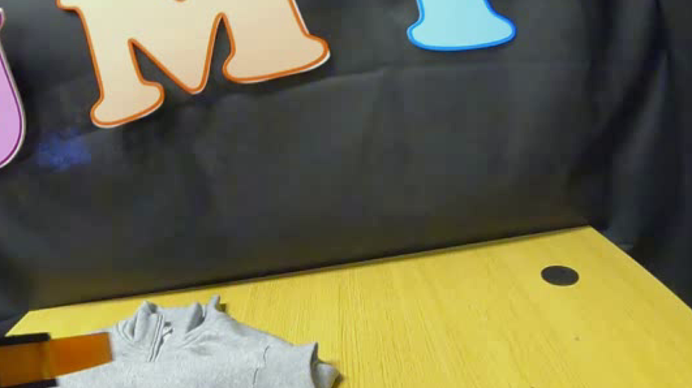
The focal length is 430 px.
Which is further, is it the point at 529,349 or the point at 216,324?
the point at 216,324

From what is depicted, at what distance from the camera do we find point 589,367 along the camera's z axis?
339 millimetres

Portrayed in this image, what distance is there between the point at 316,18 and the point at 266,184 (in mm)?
291

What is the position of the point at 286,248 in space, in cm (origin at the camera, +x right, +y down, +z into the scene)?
(-9.4, 9.5, 64.7)

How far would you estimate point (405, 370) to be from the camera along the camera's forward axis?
15.55 inches

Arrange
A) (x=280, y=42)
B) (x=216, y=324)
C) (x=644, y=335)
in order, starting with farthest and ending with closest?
(x=280, y=42) > (x=216, y=324) > (x=644, y=335)

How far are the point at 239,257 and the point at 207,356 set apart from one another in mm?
251

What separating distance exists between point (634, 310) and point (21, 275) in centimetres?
100.3

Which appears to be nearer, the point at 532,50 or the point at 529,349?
the point at 529,349

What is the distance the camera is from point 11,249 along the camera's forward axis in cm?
59.1

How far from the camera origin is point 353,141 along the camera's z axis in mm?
605

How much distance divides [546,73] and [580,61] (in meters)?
0.077

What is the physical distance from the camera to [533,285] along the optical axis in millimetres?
512

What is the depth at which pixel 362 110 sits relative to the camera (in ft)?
1.949

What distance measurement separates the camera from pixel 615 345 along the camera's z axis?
0.360 m

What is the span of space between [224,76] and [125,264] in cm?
39.3

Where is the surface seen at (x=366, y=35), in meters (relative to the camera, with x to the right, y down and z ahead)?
(0.035, -0.262, 0.569)

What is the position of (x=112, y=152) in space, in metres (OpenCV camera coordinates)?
(-0.358, -0.090, 0.585)

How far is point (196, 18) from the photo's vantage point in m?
0.543

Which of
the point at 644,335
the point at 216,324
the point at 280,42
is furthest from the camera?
the point at 280,42

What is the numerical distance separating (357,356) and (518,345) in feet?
0.595

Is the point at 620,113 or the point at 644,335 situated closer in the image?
the point at 644,335

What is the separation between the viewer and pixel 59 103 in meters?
0.546
